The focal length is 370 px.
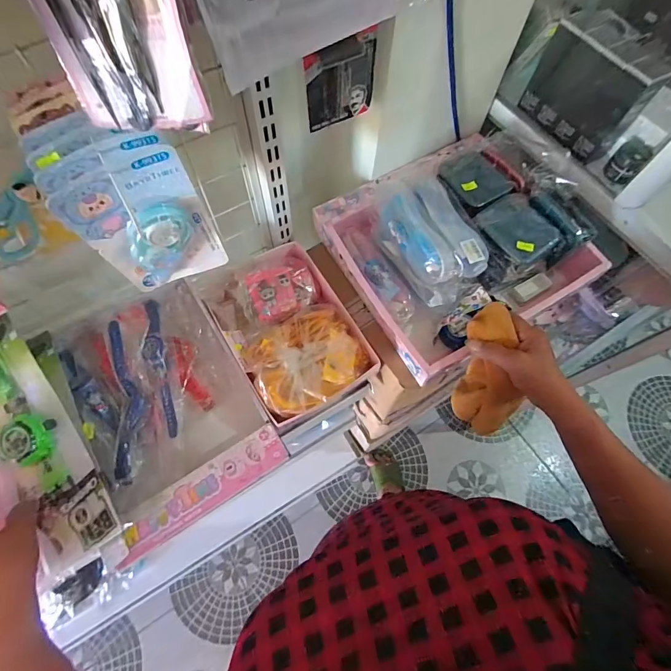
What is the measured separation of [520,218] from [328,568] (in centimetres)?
49.4

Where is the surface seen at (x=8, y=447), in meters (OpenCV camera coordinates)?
(-0.353, 0.120, 0.402)

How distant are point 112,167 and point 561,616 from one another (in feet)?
1.277

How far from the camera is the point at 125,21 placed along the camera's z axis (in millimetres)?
206

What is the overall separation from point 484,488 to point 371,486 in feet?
1.213

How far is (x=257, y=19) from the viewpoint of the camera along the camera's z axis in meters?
0.278

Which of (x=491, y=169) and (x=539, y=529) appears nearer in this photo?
(x=539, y=529)

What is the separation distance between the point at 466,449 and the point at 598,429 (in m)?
0.927

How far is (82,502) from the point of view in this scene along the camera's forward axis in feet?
1.367

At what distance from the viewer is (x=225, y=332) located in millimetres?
523

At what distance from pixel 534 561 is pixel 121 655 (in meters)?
1.294

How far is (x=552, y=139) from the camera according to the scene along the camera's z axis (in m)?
0.558

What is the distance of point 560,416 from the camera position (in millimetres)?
401

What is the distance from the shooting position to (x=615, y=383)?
4.388 feet

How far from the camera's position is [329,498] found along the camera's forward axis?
118.6cm

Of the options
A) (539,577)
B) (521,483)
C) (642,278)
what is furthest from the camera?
(521,483)

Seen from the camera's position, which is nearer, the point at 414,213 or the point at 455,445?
the point at 414,213

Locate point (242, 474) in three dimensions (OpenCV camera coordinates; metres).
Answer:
(-0.114, 0.171, 0.458)

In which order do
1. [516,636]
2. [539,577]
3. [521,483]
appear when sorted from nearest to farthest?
[516,636]
[539,577]
[521,483]

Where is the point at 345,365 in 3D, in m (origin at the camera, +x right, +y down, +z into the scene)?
(0.014, 0.041, 0.511)

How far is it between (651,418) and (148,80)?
5.591 ft

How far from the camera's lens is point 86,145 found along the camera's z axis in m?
0.275

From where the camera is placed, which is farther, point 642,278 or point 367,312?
point 642,278
